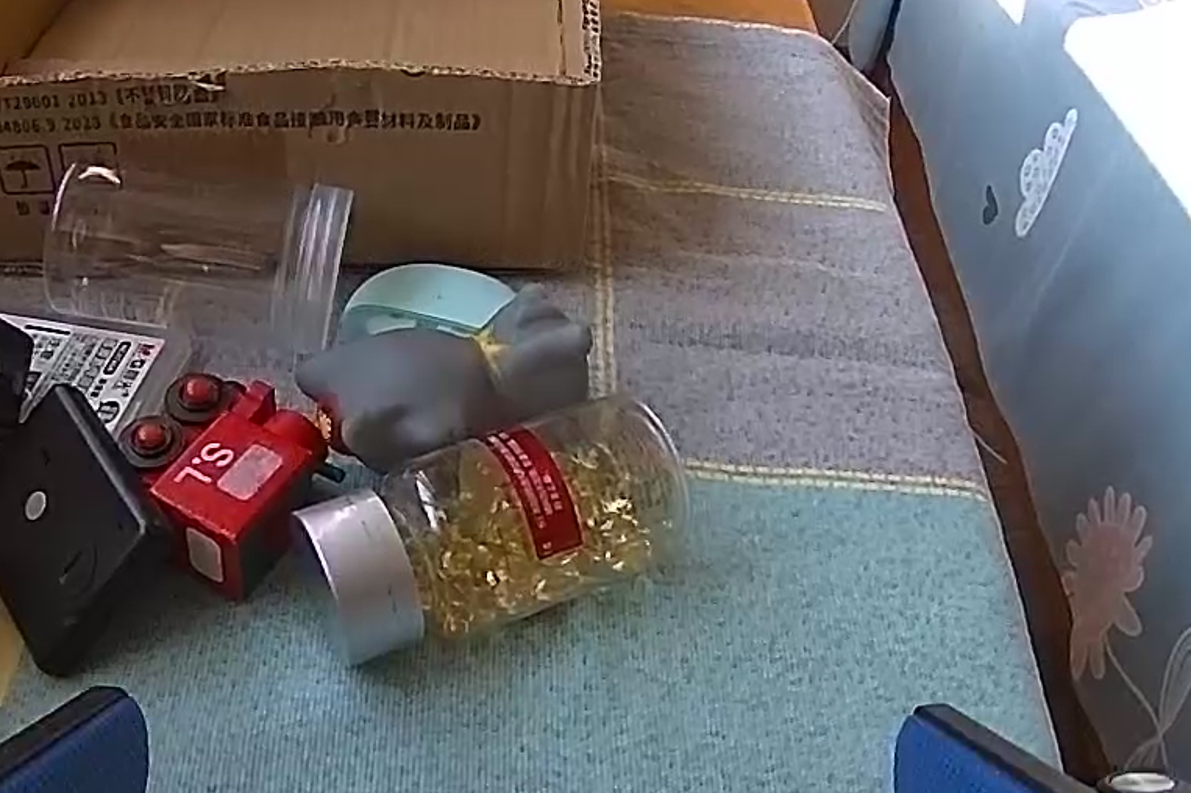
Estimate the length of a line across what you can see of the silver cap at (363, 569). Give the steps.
True size ~ 3.7 cm
Opposite edges: (338, 498), (392, 649)
Size in pixels = sqrt((392 - 338)**2 + (649 - 498)**2) = 160 px
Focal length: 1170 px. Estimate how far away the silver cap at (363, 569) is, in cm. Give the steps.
Depth = focal length * true size / size in pixels = 1170 * 3.7 / 160 = 27.1 cm
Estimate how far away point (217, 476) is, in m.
0.288
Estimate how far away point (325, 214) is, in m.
0.334
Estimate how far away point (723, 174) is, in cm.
45.8
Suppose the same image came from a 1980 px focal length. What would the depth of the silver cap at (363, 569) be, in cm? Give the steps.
Depth = focal length * true size / size in pixels = 1980 * 3.7 / 160 = 45.8 cm
